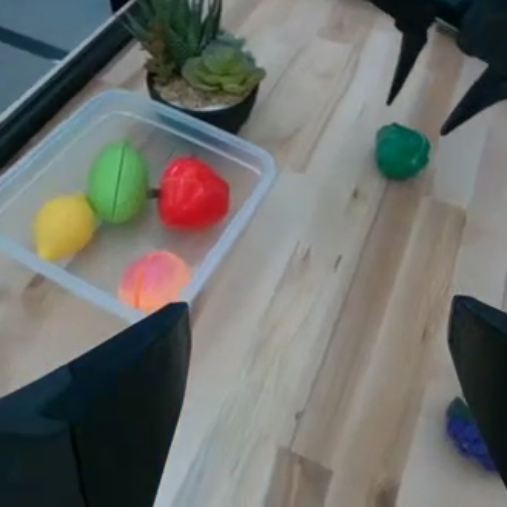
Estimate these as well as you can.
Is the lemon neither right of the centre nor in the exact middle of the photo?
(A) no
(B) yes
(B)
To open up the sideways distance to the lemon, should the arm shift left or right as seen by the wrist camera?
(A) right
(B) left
(A)
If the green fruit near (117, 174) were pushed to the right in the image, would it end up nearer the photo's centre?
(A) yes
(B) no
(A)
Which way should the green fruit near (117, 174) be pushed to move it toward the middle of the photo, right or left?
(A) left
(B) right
(B)
